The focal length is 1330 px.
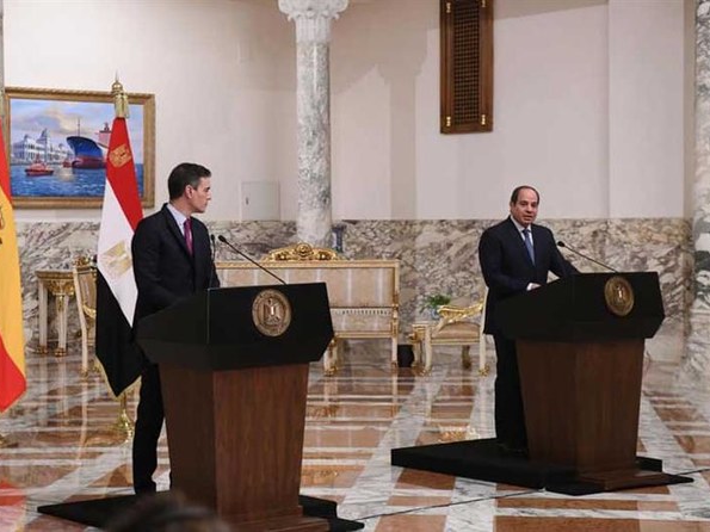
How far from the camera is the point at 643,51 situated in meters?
13.2

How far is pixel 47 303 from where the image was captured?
1405cm

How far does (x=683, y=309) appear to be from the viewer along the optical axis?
13.2 metres

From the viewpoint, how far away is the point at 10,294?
317 inches

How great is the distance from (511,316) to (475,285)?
788 cm

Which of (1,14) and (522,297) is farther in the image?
(1,14)

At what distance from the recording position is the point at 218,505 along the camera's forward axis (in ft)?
17.0

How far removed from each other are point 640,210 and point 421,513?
7881mm

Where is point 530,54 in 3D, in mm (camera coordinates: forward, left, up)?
(14282, -1884, 2275)

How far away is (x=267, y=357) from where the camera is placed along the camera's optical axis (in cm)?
518

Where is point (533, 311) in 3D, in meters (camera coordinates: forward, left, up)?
(6.65, -0.90, -0.23)

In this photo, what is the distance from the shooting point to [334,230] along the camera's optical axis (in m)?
15.2

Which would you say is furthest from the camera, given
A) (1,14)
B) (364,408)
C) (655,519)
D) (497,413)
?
(1,14)

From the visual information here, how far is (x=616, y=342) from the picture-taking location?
6629 millimetres

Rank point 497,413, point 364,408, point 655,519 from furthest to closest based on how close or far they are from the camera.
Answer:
1. point 364,408
2. point 497,413
3. point 655,519

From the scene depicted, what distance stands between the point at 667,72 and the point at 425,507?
26.5 feet

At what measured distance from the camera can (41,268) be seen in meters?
14.1

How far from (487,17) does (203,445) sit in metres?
10.1

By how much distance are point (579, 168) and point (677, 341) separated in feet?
6.91

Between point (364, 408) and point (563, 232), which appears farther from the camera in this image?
point (563, 232)

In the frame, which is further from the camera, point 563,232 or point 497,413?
point 563,232

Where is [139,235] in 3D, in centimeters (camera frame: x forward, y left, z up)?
(585, 95, 13)

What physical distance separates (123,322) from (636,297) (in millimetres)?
2985
